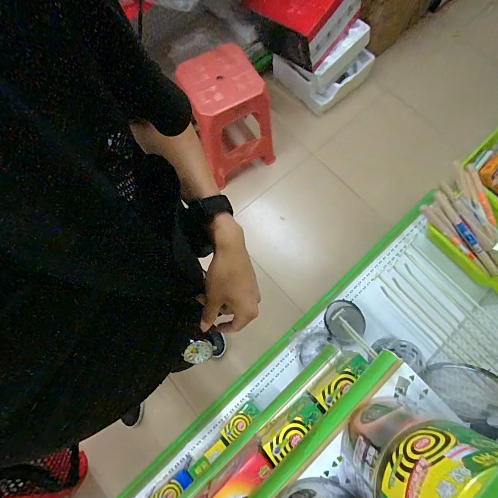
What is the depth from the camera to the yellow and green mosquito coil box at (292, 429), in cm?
61.4
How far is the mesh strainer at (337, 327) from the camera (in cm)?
109.9
